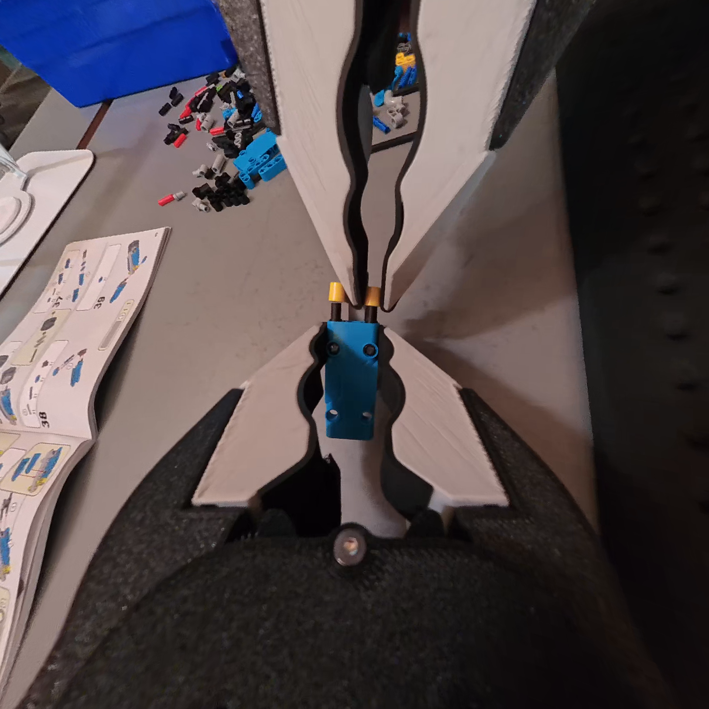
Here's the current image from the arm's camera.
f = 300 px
### Give me the depth of the blue bin at 115,45. Use a full sentence.
The blue bin at 115,45 sits 0.333 m from the camera.

### Guess how far the white tray at 50,180 is from the lens. Use a full sentence.
The range from the camera to the white tray at 50,180 is 0.355 m.

### Is it more than 0.3 m from the camera to the blue block at 351,383? Write 1 for yes and 0 for no.
0

### Which of these two is further from the camera: the spot at pixel 182,26, the grey table at 237,291? Use a full sentence.
Of the spot at pixel 182,26 and the grey table at 237,291, the one sitting further away is the spot at pixel 182,26.

